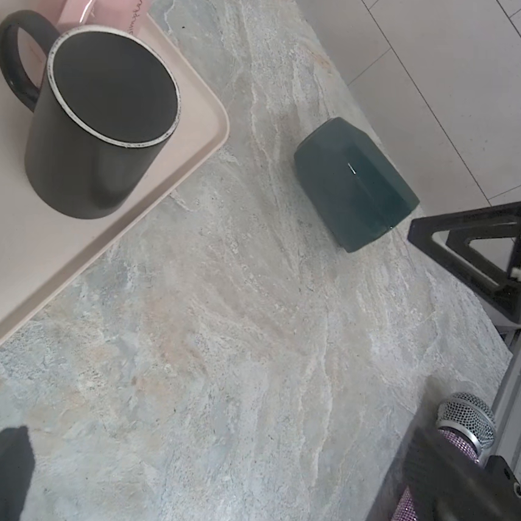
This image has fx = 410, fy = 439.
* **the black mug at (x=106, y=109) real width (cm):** 8.9
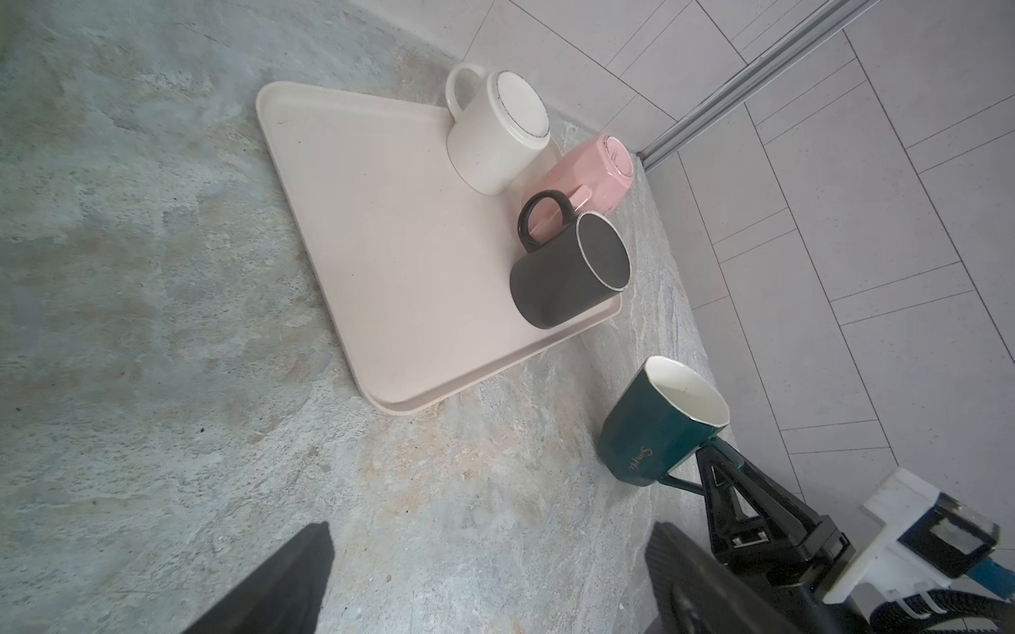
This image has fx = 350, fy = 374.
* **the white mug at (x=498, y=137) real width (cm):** 10.1
